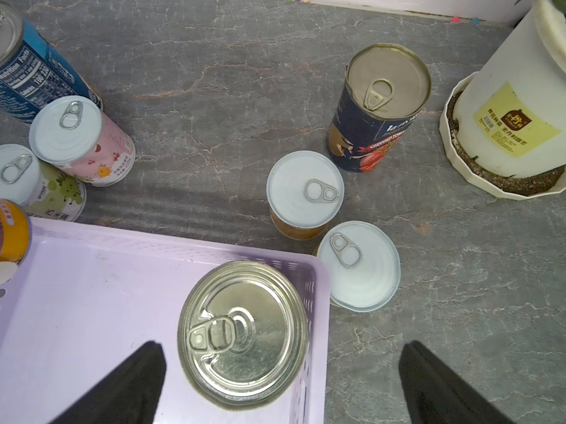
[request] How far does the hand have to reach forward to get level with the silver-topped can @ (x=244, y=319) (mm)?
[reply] about 58 mm
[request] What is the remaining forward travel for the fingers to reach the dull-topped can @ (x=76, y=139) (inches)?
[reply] about 7.8 in
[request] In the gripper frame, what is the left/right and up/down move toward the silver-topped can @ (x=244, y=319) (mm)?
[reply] 24 mm to the left, 44 mm down
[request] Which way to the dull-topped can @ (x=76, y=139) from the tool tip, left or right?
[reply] left
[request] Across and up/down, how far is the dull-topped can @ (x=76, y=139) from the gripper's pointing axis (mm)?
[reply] 210 mm to the left, 38 mm up
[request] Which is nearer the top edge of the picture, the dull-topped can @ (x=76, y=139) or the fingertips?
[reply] the dull-topped can @ (x=76, y=139)
